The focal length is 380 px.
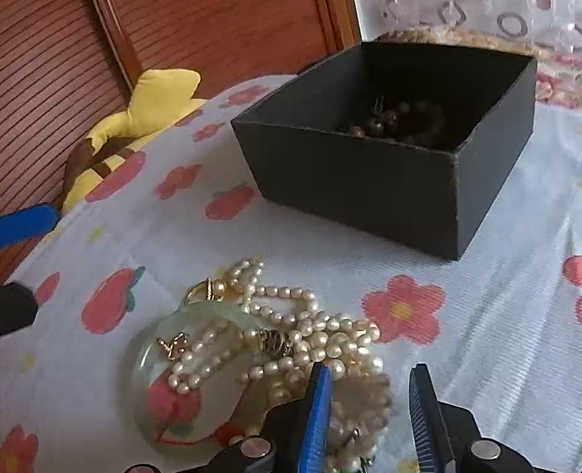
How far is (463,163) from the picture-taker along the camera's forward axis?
12.7 cm

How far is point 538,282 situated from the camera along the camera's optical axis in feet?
0.44

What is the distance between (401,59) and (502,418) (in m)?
0.23

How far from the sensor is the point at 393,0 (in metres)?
1.81

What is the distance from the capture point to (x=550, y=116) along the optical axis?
21.7 cm

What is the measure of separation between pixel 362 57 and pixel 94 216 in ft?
0.86

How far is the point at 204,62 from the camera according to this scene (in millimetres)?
916

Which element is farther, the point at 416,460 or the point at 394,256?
the point at 394,256

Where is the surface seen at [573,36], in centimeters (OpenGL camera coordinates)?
(126.2, 103.2, -128.0)

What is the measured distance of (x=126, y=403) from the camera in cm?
16.1

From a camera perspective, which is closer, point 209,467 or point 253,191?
point 209,467

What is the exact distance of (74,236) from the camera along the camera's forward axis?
31.1cm

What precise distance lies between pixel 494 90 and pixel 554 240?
0.10m

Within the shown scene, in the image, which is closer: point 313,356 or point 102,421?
point 313,356

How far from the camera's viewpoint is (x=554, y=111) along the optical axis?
0.22 metres

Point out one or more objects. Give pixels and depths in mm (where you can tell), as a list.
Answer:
- yellow striped plush toy (137,123): 651 mm
- open black box (391,142): 134 mm
- pale green bangle (168,391)

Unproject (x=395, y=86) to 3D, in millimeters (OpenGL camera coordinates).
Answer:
(69, 108, -248)

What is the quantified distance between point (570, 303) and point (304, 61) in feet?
3.97
